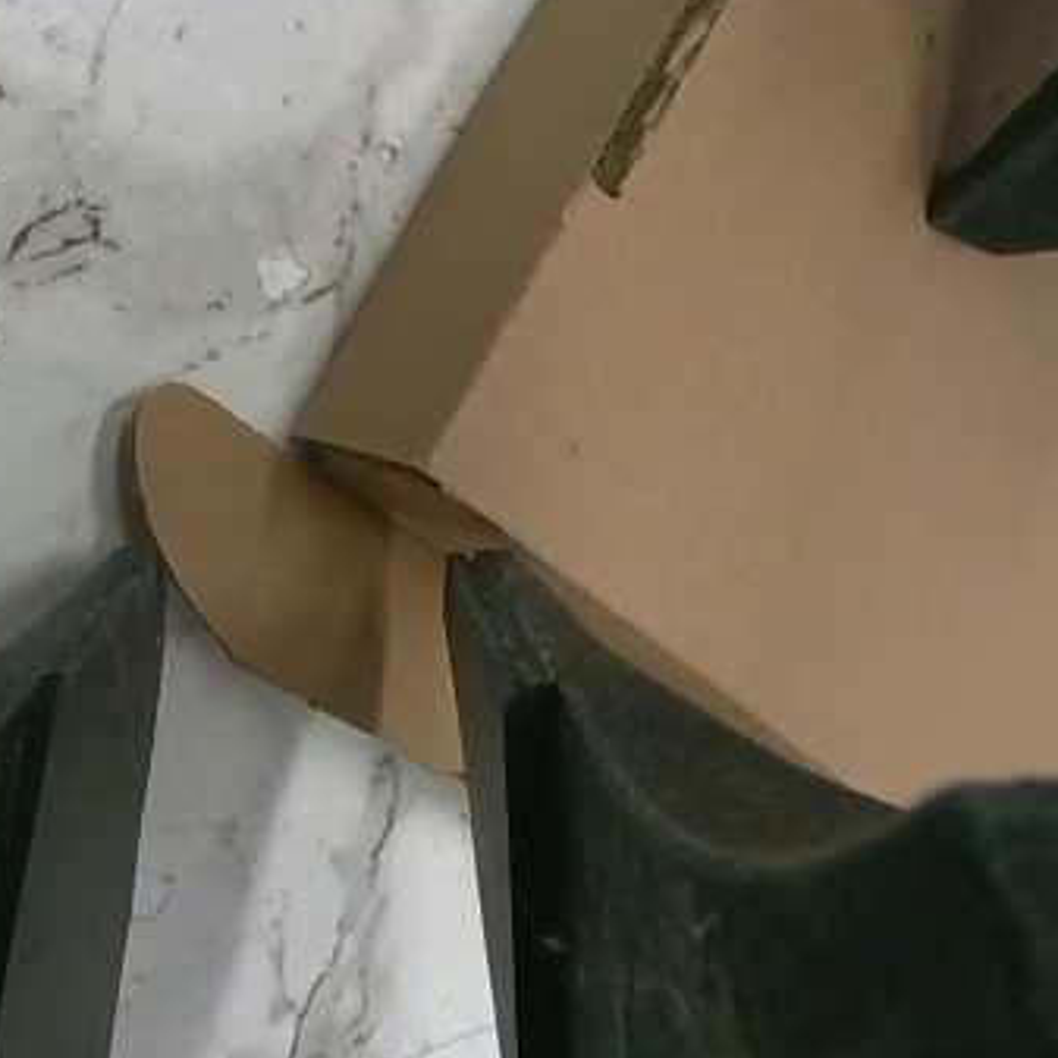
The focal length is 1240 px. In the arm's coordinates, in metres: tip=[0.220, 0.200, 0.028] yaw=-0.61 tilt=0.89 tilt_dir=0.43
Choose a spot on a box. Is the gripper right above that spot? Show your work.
Box: at (933, 507)
Where the gripper would land: (263, 549)
Offset right in the image ≈ 0.098 m
Offset up in the image ≈ -0.001 m
Image right, in the arm's axes = (cos(yaw), sin(yaw)) = (cos(-0.61), sin(-0.61)) = (0.820, -0.573)
Image up, in the arm's axes = (-sin(yaw), cos(yaw)) = (0.573, 0.820)
Move = offset right × image right + offset up × image up = 0.098 × (0.820, -0.573) + (-0.001) × (0.573, 0.820) = (0.080, -0.057) m
New position = tip + move = (0.220, 0.200) + (0.080, -0.057) = (0.300, 0.143) m
Length of the move = √(0.080² + (-0.057)²) = 0.098 m
Lined up (within 0.02 m)? 0.098 ≥ 0.02, so no
